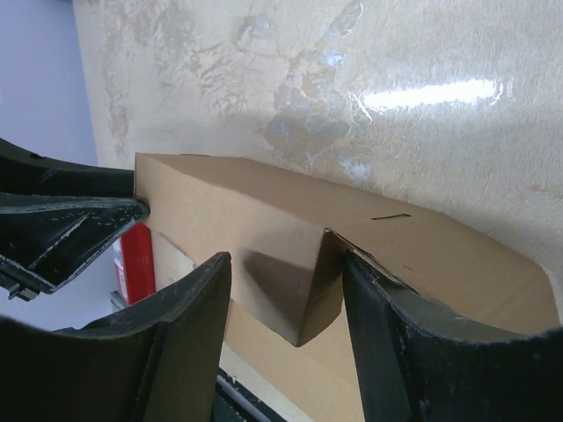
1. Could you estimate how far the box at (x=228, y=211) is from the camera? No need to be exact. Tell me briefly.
It's roughly 16 cm from the lens.
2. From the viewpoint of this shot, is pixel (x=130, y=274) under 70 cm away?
Yes
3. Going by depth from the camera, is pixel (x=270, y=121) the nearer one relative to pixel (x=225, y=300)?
No
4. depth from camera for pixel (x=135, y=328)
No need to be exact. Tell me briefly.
Close to 7 cm.
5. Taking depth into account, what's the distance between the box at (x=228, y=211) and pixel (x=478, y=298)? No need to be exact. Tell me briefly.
About 11 cm, straight-line.
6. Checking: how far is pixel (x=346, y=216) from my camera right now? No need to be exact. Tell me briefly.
14 cm or so.
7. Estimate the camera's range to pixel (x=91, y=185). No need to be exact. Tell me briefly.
Roughly 25 cm.
